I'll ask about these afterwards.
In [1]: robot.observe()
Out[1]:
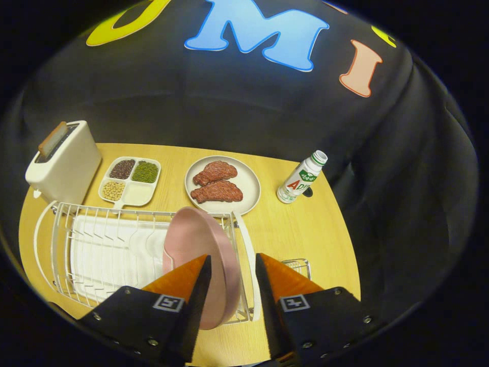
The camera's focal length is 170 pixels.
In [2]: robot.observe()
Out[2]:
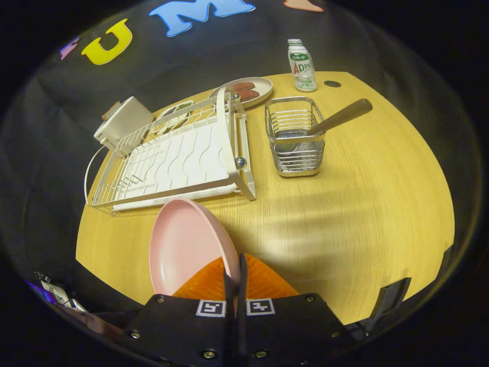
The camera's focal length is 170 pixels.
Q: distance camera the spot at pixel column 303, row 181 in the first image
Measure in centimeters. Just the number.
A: 40.2
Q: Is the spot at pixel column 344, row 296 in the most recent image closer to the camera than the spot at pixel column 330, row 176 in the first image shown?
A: Yes.
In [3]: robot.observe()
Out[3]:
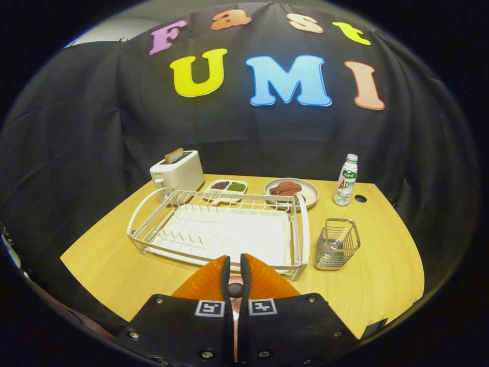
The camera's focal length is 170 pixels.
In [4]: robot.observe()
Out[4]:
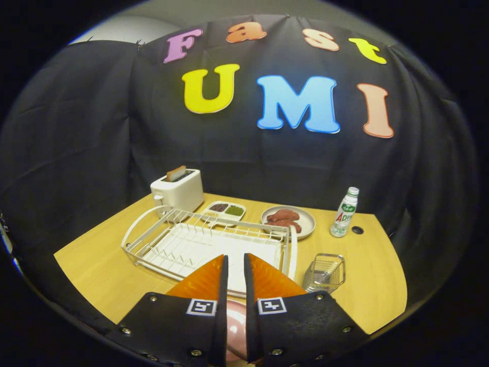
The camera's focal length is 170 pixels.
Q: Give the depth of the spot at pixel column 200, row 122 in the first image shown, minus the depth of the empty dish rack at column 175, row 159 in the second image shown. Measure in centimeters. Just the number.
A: 11.3
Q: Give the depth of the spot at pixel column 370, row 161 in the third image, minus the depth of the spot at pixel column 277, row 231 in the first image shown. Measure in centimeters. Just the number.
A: 21.8
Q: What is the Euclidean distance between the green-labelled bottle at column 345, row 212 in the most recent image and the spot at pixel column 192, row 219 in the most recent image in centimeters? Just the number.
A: 55.8
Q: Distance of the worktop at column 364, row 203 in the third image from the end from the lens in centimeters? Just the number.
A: 19.5
